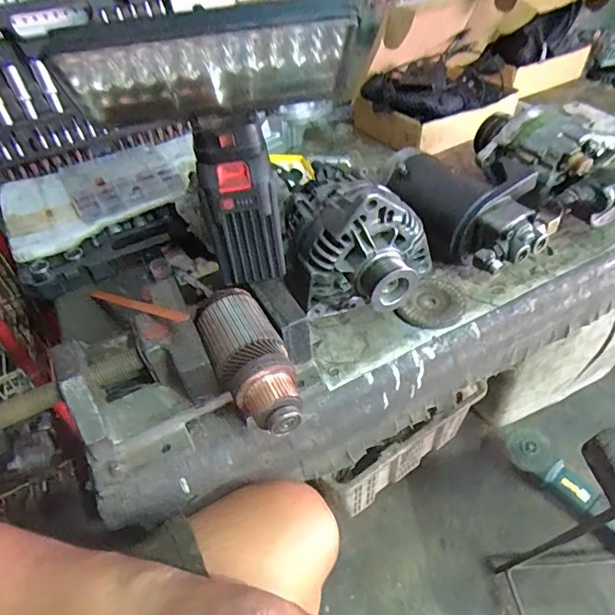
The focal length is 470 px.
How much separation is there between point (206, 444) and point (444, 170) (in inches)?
19.04

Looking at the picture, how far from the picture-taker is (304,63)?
37.9 cm

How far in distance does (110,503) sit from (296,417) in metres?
0.21

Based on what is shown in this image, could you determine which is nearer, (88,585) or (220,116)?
(88,585)

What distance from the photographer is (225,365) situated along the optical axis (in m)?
0.45

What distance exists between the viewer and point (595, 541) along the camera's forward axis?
907 millimetres

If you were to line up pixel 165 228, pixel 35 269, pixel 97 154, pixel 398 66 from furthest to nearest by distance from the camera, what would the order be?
1. pixel 398 66
2. pixel 97 154
3. pixel 165 228
4. pixel 35 269

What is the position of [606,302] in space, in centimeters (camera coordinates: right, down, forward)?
(47.2, -0.8, 73.9)

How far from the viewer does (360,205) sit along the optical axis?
499 mm

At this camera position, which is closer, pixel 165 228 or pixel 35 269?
pixel 35 269

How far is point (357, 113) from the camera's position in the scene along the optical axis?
1.06 metres

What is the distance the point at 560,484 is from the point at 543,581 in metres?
0.18

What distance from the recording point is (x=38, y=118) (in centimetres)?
77.3

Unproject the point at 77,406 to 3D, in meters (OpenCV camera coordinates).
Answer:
(-0.216, 0.093, 0.440)

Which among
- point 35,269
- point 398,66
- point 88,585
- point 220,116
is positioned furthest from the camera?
point 398,66

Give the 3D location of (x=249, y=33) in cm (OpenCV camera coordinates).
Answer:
(-4.1, -19.2, 32.7)

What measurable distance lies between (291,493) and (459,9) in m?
0.96

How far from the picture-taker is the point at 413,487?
100.5 cm

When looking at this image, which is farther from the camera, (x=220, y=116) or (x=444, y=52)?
(x=444, y=52)

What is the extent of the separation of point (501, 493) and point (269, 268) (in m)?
0.78

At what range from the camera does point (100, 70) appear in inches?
13.12

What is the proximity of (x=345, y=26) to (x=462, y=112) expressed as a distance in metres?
0.64

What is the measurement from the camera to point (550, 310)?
2.190 feet
